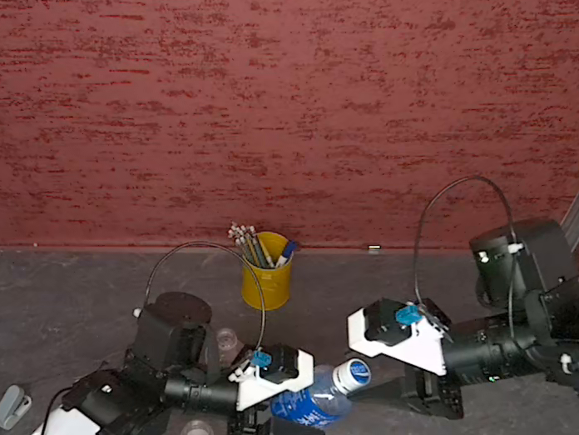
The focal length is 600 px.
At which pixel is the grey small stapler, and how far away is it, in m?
(15, 405), 0.971 m
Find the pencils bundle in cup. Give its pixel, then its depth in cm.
(249, 241), 101.6 cm
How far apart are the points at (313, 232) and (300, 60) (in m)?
0.377
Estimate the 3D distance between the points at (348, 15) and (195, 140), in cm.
32.5
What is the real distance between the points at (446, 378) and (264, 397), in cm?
17.6
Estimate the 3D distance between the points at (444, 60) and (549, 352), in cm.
66.2
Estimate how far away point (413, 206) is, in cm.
118.6
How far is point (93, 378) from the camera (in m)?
0.576
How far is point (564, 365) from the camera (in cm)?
43.6
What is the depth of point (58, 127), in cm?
104.8
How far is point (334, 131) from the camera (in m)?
1.051
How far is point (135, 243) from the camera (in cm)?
126.5
